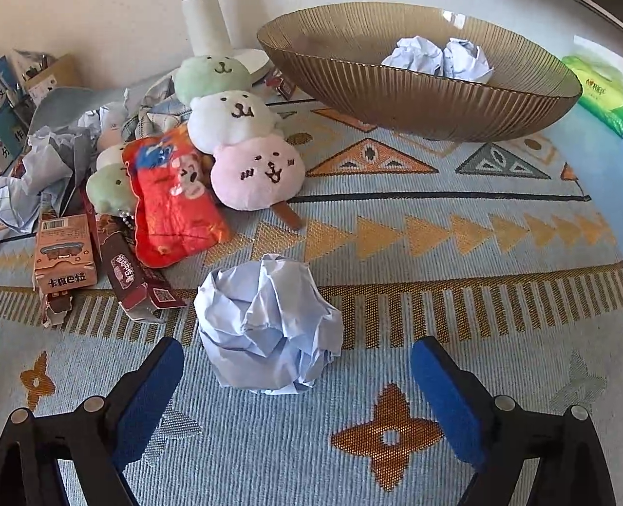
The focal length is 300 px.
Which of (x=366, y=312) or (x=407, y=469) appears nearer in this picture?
(x=407, y=469)

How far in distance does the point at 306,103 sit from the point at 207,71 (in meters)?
0.114

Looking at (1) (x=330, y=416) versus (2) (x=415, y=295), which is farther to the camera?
(2) (x=415, y=295)

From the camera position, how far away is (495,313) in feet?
0.393

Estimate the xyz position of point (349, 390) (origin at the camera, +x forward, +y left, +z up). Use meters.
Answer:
(0.109, -0.015, -0.054)

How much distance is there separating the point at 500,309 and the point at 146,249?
7.20 inches

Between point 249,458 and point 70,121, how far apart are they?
0.531 m

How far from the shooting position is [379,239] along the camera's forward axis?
0.150 meters

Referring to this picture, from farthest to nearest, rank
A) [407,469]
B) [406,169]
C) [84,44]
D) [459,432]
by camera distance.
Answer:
[84,44] → [406,169] → [407,469] → [459,432]

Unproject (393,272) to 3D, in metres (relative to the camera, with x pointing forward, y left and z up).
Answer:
(0.139, -0.039, -0.009)

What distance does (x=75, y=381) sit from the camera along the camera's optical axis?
0.376ft

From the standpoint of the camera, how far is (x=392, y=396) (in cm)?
10.6

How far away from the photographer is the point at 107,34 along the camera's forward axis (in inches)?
11.61

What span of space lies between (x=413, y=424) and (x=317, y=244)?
0.096m

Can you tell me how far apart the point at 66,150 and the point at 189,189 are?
130mm

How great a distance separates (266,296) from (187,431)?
0.073m

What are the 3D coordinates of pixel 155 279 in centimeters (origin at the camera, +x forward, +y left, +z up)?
(13.9, 7.9, -1.3)

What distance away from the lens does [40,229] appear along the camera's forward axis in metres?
0.138

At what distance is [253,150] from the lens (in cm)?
14.7

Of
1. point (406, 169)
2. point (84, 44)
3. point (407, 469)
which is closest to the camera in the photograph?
point (407, 469)

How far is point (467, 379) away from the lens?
0.077 m

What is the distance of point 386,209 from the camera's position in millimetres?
162

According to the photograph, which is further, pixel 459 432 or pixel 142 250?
pixel 142 250
